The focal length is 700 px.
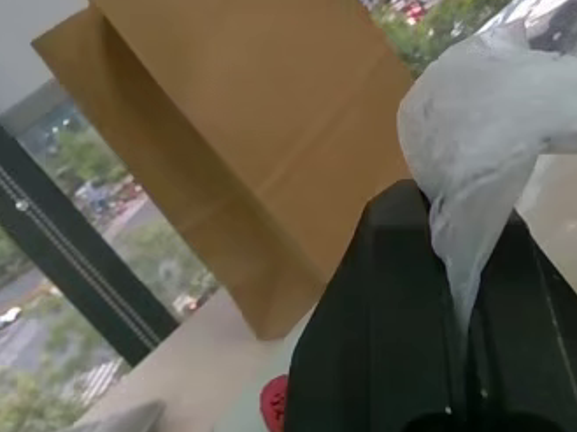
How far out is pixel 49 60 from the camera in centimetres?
36.8

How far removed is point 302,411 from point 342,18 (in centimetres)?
36.3

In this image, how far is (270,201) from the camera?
380mm

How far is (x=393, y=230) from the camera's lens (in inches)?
2.77

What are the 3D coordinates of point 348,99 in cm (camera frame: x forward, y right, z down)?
(38.6, 3.4, -6.6)

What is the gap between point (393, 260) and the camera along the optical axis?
0.068 metres

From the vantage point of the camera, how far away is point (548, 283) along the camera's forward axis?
0.212ft

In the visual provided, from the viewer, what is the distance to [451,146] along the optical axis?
0.078m

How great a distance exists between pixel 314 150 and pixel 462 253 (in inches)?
12.38

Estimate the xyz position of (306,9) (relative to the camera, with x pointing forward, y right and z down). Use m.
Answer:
(0.385, 0.010, -0.117)

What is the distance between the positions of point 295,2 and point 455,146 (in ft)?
1.068

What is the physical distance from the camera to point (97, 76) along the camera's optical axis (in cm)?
37.4

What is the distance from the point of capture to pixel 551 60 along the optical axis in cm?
8.7

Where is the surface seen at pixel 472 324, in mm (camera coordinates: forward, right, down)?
(64, 17, 10)

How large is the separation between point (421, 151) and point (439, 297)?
0.076 feet

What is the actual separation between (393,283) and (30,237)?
794 millimetres

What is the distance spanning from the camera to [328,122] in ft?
1.246

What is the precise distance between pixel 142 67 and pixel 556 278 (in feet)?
1.085
